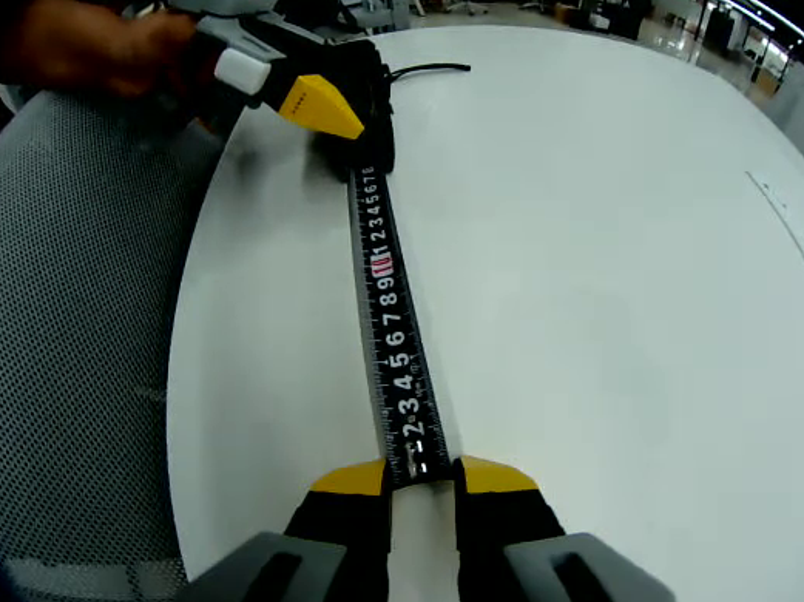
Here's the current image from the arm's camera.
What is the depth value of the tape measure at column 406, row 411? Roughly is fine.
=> Close to 0.12 meters.
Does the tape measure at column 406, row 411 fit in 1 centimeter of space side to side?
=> No.
